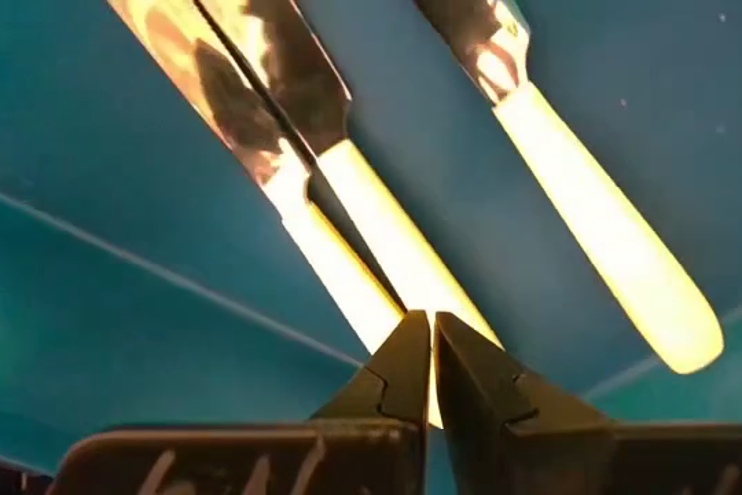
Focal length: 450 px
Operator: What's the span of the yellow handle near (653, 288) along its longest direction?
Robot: ~80 mm
